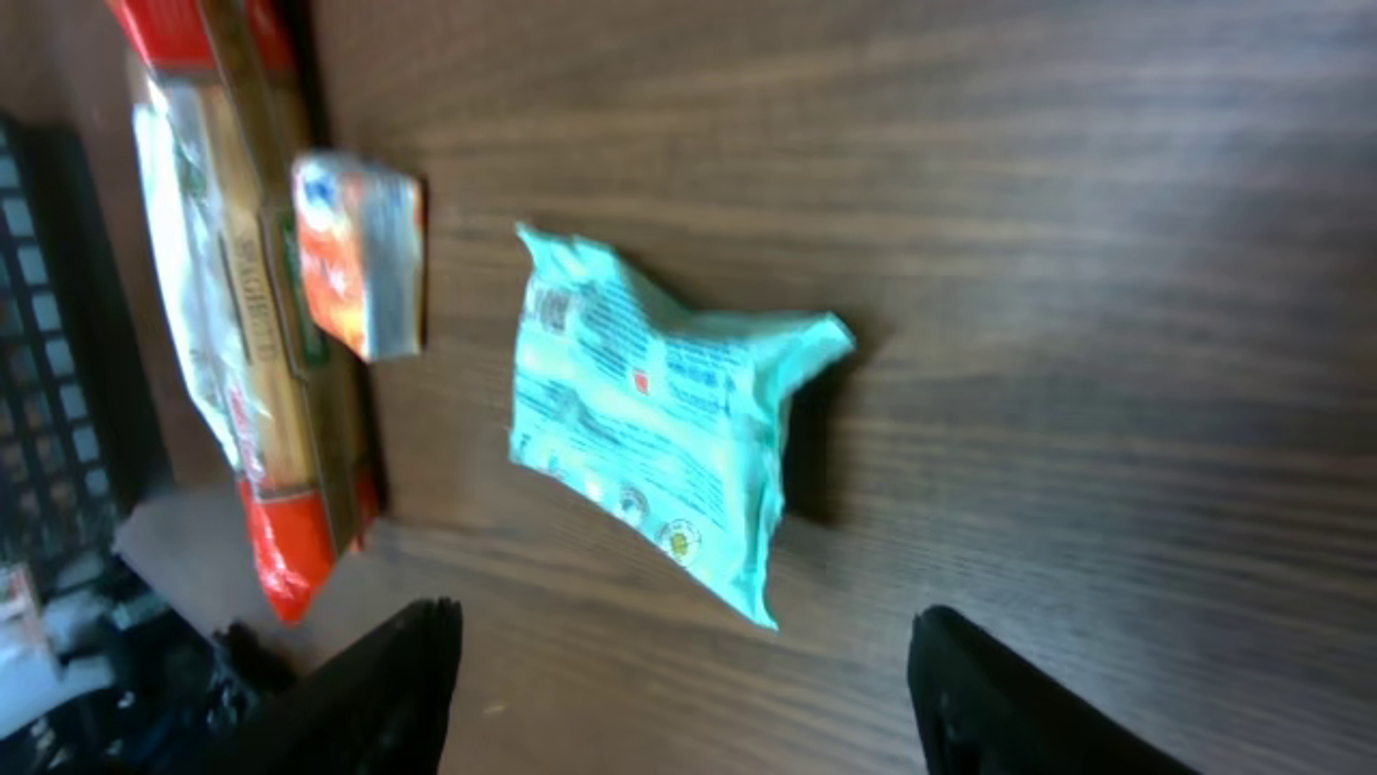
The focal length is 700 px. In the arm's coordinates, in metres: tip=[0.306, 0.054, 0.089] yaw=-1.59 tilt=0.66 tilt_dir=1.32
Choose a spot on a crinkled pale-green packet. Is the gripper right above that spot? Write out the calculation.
Crinkled pale-green packet: pixel (657, 384)
Where the gripper would land: (928, 438)
Gap right in the picture: about -0.059 m
Gap up in the picture: about 0.010 m
Picture right, in the arm's axes = (cos(yaw), sin(yaw)) = (cos(-1.59), sin(-1.59)) = (-0.019, -1.000)
Picture up, in the arm's axes = (-sin(yaw), cos(yaw)) = (1.000, -0.019)
Move = gap right * picture right + gap up * picture up = -0.059 * (-0.019, -1.000) + 0.010 * (1.000, -0.019) = (0.011, 0.059) m
Target = tip + move = (0.306, 0.054) + (0.011, 0.059) = (0.317, 0.113) m
Length of the move = sqrt(0.011^2 + 0.059^2) = 0.060 m
Lined up (within 0.02 m)? 0.060 >= 0.02, so no
